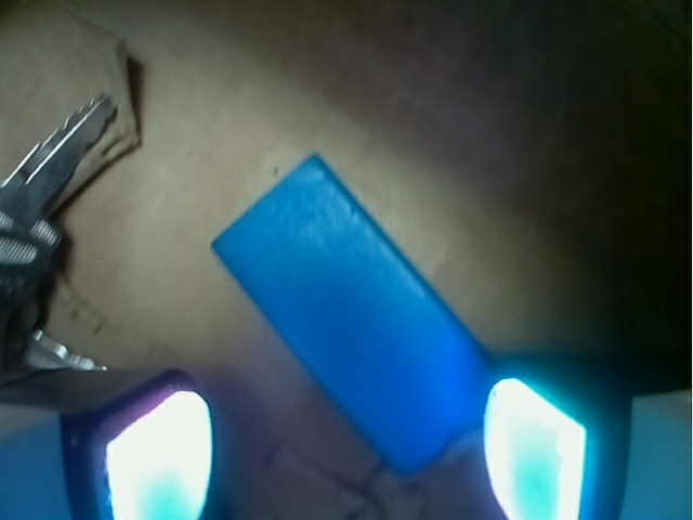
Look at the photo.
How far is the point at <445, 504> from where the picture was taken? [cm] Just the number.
8.3

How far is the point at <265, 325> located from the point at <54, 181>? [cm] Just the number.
6.3

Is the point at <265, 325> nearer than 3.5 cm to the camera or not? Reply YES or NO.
NO

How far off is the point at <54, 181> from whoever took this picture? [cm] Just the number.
8.3

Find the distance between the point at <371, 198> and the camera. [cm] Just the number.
8.7

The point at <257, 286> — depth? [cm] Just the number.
8.3

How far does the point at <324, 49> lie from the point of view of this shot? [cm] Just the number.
8.8

